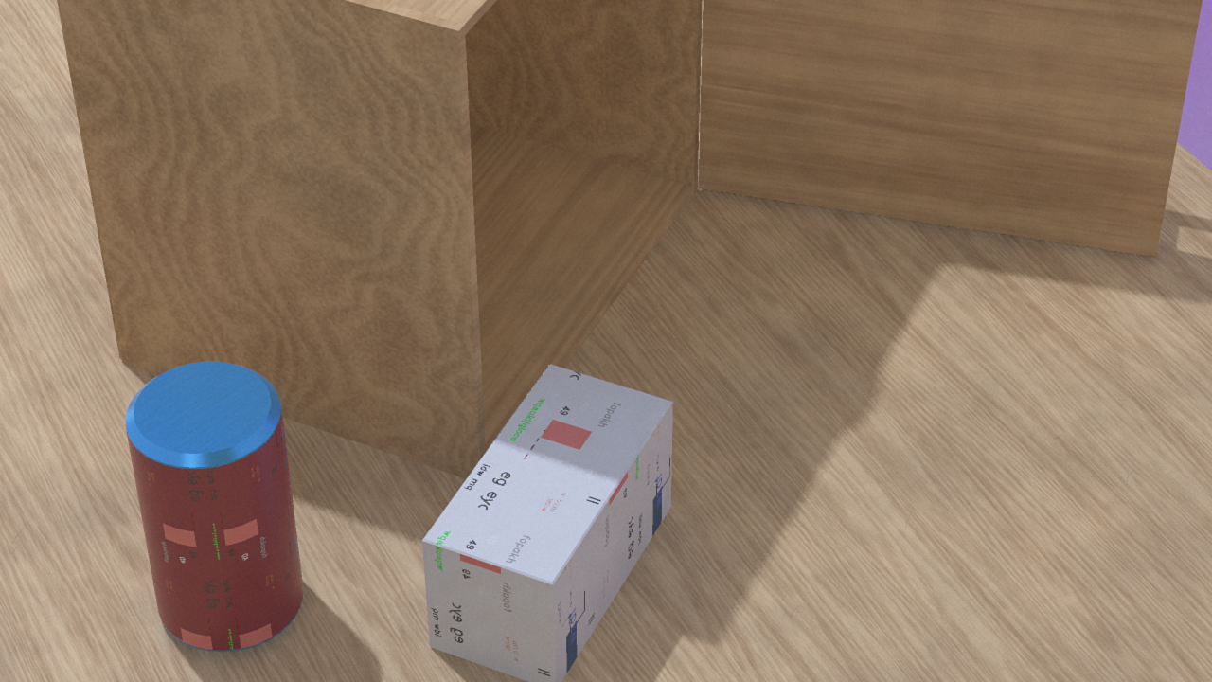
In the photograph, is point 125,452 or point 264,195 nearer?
point 264,195

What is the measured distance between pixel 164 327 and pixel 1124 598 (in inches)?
18.91

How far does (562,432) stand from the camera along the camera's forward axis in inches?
44.51

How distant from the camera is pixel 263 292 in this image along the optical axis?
1.189 metres

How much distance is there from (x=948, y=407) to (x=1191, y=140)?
1.572 m

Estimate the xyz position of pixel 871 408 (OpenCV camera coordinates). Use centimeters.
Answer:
(13.2, 3.4, 124.4)

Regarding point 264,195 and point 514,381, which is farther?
point 514,381

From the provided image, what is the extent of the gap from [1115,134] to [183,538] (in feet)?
1.722

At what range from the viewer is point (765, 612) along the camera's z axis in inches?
44.93

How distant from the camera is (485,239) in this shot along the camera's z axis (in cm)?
133.7

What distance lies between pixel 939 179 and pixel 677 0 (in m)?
0.170

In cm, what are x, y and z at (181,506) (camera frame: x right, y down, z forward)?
(-17.9, 7.0, 106.1)

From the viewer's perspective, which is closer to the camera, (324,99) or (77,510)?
(324,99)

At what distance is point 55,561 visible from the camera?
116.7 cm

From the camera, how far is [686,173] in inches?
53.84

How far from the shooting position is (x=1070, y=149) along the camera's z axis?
51.06 inches

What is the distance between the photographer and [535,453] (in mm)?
1120
